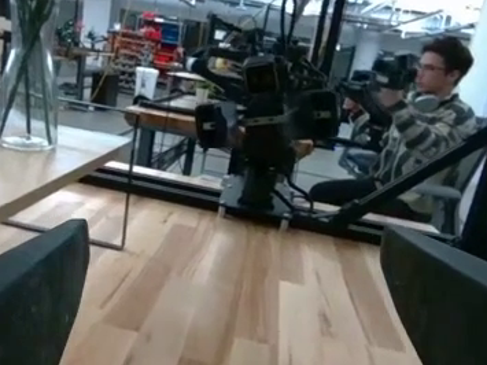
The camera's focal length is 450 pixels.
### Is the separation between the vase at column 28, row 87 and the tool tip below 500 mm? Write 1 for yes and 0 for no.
1

